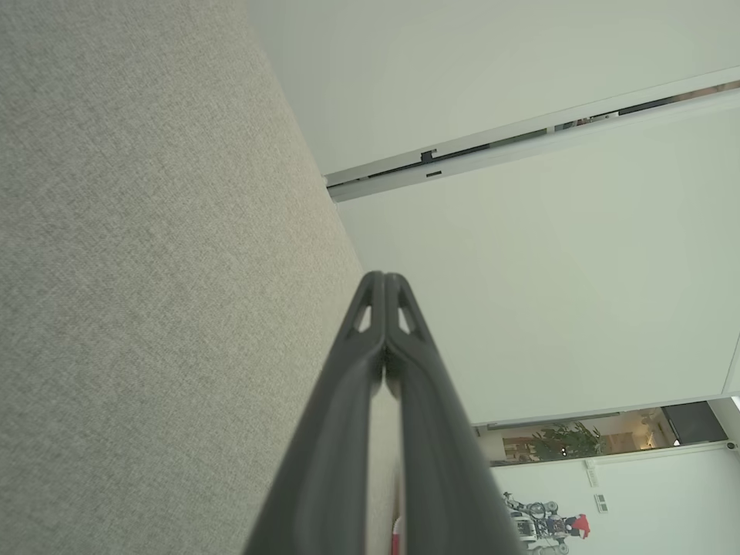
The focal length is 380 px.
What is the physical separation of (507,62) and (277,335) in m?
0.685

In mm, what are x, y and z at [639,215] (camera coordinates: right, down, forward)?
(610, -141, 832)

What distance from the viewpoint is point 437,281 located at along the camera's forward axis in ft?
3.320

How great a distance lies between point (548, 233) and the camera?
0.893 m

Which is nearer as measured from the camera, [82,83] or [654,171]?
[82,83]

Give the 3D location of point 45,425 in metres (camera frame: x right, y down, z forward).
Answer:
(-0.123, 0.056, 0.139)

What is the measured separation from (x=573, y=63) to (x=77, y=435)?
0.860 metres

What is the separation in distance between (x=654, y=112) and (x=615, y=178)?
0.142 metres

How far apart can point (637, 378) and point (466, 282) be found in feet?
2.155

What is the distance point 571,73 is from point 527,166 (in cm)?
19.1

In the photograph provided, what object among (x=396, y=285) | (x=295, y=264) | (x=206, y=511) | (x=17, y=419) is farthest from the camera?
(x=295, y=264)

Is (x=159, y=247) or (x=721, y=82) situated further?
(x=721, y=82)

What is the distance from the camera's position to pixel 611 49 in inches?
25.76

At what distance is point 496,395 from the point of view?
126.5cm

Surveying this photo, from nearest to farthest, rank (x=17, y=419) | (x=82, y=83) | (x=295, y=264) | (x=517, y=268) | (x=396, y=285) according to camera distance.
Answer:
1. (x=396, y=285)
2. (x=17, y=419)
3. (x=82, y=83)
4. (x=295, y=264)
5. (x=517, y=268)

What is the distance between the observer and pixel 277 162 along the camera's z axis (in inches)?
13.04

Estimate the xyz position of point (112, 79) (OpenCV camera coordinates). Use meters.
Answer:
(-0.128, -0.099, 0.180)

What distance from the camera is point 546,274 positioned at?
0.962 meters

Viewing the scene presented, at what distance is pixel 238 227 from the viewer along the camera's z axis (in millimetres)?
260

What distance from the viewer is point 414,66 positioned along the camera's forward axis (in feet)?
2.310

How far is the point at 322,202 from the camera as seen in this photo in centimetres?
42.4

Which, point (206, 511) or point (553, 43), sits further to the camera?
point (553, 43)

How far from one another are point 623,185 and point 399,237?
0.508 metres
